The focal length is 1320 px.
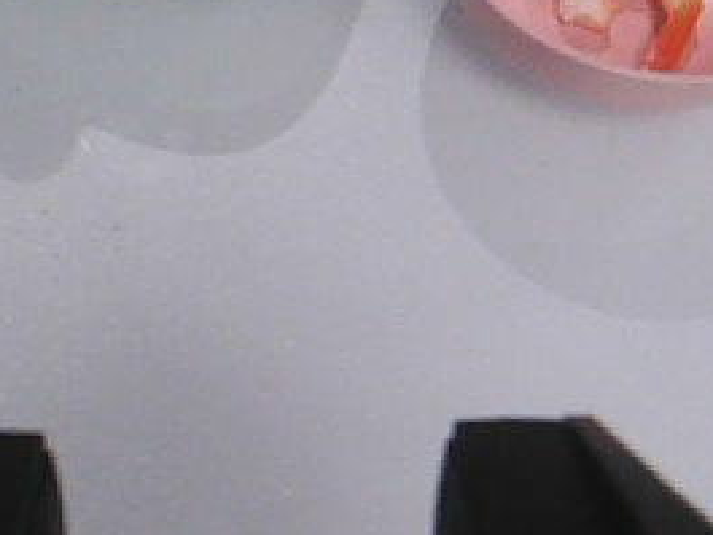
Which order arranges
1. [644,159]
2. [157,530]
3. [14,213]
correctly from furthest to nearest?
1. [644,159]
2. [14,213]
3. [157,530]

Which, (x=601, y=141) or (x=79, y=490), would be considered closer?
(x=79, y=490)

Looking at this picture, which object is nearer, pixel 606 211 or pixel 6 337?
pixel 6 337

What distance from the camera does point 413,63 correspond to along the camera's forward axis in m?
0.435

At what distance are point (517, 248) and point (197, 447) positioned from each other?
0.379 ft

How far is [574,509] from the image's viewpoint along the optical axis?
0.106m

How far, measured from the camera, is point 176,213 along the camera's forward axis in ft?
1.339

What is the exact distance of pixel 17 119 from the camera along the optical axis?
413 millimetres

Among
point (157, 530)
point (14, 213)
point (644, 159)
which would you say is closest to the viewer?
point (157, 530)

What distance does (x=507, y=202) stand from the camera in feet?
1.377

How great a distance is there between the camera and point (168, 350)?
1.288 ft

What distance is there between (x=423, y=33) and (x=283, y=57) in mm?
47

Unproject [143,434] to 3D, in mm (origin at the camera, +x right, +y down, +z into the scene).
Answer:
(-61, 48, 383)

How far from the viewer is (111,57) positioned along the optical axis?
0.425 metres

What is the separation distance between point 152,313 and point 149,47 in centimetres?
9.2

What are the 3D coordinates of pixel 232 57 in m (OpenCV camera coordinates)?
(-0.040, -0.069, 0.429)

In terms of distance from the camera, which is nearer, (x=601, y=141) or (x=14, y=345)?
(x=14, y=345)

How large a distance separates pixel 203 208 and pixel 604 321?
0.126 metres

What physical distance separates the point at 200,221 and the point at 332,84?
64 millimetres

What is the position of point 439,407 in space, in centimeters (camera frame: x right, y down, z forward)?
(2.4, 4.0, 39.5)

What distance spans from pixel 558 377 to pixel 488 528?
30.2 cm

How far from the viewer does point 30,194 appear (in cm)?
40.5

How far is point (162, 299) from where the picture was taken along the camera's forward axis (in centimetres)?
39.8
